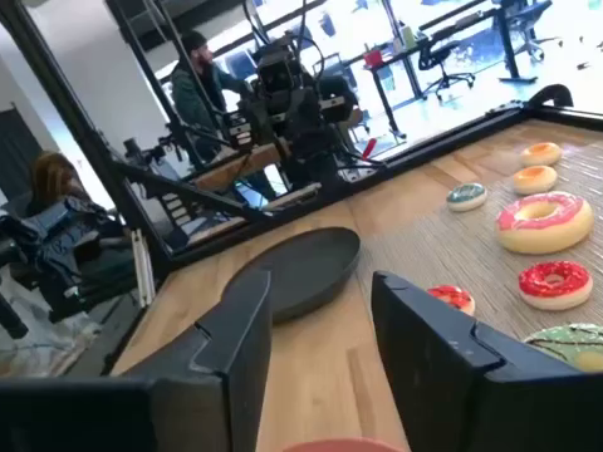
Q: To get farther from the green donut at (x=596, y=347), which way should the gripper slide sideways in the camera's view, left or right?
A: left
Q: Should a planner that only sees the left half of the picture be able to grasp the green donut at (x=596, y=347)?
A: no
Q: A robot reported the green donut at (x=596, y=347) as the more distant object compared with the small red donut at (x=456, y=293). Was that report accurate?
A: no
